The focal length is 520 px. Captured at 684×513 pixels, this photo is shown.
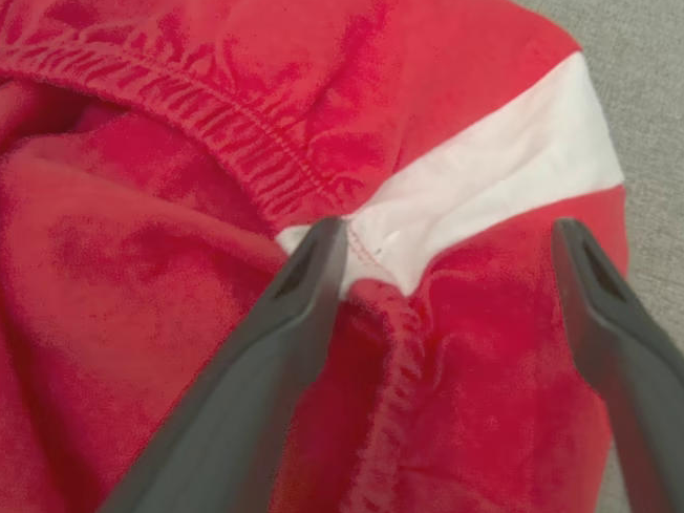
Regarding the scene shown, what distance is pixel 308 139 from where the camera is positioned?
11.7 cm

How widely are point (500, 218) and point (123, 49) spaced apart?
0.098 meters

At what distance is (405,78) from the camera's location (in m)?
0.116

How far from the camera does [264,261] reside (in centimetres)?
11.7

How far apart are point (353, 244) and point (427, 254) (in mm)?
16

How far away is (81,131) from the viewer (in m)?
0.139

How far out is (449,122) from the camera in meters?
0.117

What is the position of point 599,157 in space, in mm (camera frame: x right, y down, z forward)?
(61, -23, 113)

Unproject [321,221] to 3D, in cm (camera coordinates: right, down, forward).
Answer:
(-0.4, -0.7, 10.3)

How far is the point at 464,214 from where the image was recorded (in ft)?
0.359

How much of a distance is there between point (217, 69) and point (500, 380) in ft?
0.306

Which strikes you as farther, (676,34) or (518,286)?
(676,34)

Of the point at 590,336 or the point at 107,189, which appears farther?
the point at 107,189

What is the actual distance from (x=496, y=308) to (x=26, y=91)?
122mm

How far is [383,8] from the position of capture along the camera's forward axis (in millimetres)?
120

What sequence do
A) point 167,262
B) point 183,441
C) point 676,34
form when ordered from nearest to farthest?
1. point 183,441
2. point 167,262
3. point 676,34

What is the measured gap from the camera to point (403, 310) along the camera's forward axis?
0.344 ft

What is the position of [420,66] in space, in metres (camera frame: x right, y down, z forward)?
(0.018, -0.045, 0.117)

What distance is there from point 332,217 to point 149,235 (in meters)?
0.043

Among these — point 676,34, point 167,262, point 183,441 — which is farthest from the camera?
point 676,34

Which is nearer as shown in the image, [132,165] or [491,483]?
[491,483]

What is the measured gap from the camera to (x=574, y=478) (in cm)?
9.8
